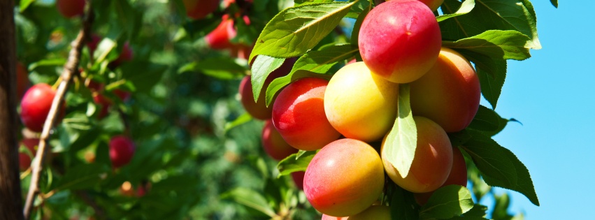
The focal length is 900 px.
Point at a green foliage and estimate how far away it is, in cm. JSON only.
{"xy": [402, 135], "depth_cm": 45.2}
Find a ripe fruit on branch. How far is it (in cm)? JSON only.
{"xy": [447, 92], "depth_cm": 47.3}
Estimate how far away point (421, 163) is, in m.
0.46
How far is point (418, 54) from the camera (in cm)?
44.8
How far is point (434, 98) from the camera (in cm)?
47.5
